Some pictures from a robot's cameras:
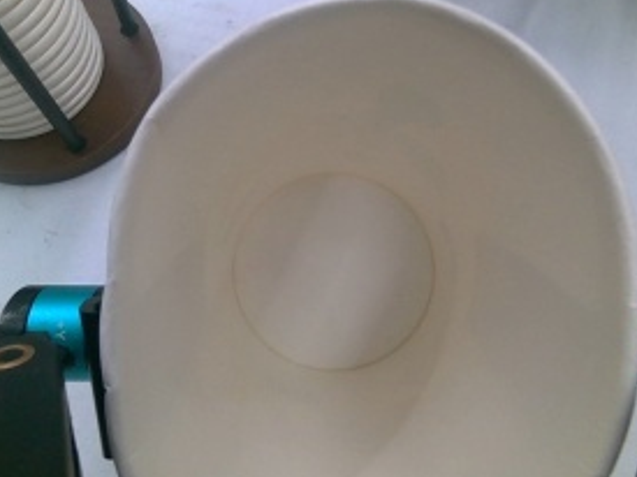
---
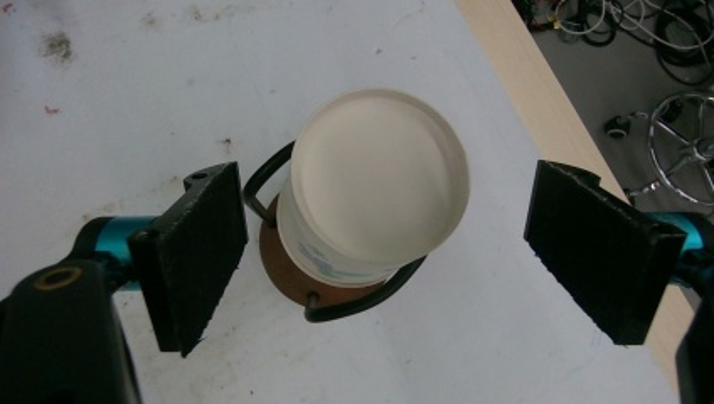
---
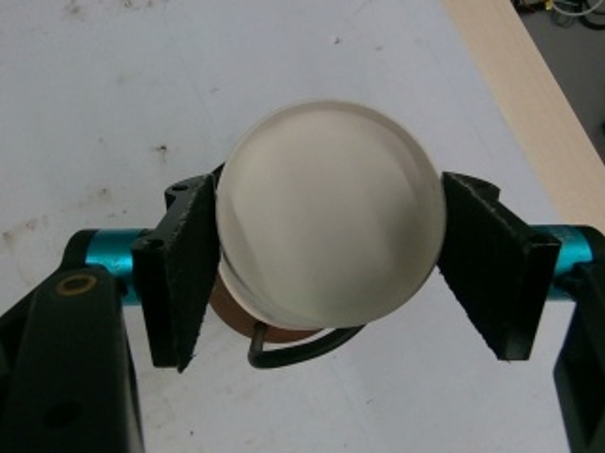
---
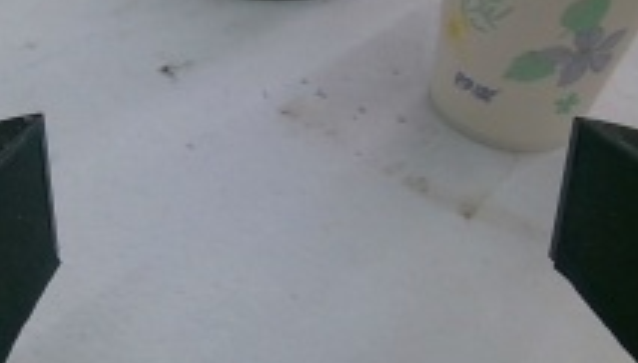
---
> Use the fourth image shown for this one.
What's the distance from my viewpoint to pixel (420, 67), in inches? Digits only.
10.1
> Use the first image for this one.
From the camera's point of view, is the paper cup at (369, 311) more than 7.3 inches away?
No
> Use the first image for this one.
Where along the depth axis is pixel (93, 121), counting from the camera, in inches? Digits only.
8.4
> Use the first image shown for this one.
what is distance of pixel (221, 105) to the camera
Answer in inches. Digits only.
3.3
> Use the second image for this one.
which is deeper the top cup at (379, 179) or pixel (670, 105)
pixel (670, 105)
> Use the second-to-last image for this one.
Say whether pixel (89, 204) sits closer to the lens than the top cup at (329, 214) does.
No
